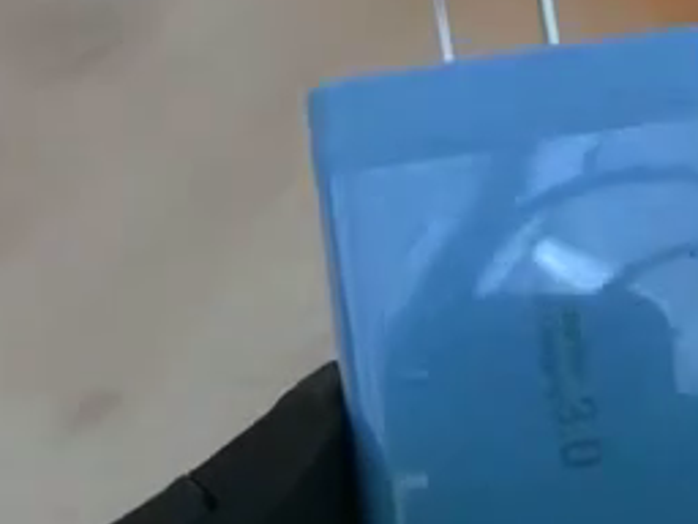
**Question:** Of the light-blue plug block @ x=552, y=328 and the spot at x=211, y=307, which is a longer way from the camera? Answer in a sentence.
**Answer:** In terms of distance to the camera, between the light-blue plug block @ x=552, y=328 and the spot at x=211, y=307 the larger belongs to the spot at x=211, y=307.

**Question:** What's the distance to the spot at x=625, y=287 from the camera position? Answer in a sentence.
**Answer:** The spot at x=625, y=287 has a depth from the camera of 0.088 m.

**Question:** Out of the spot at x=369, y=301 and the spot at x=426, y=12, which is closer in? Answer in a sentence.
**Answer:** Comparing how far the spot at x=369, y=301 and the spot at x=426, y=12 are from the camera, the nearer is the spot at x=369, y=301.

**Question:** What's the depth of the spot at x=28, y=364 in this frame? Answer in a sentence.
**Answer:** From the lens, the spot at x=28, y=364 is about 0.219 m away.

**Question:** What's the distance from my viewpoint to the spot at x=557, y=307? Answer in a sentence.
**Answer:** Judging by eye, the spot at x=557, y=307 is 0.089 m from the camera.

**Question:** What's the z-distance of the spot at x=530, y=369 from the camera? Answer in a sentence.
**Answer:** Measured from the camera, the spot at x=530, y=369 is 0.088 m away.

